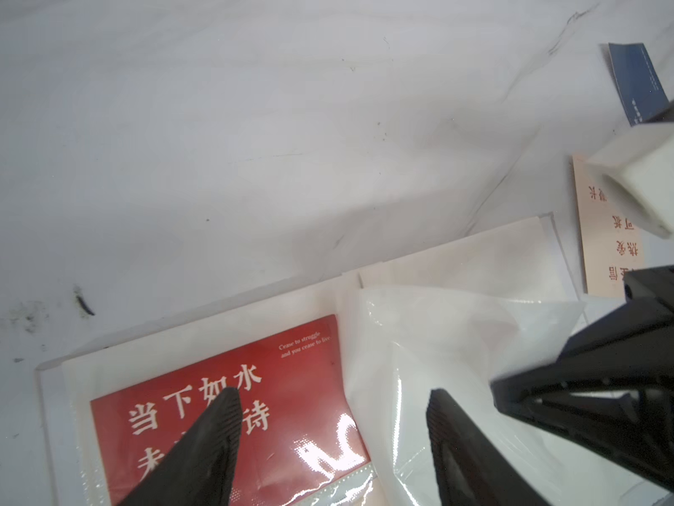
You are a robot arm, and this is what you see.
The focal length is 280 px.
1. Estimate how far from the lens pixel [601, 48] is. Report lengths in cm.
34.3 cm
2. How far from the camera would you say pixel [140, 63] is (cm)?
20.1 cm
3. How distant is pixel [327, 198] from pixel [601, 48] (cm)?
41.3 cm
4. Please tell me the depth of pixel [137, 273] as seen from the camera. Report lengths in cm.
18.1 cm
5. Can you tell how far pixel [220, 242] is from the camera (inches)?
7.7 in
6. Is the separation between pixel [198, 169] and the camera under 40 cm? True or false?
true
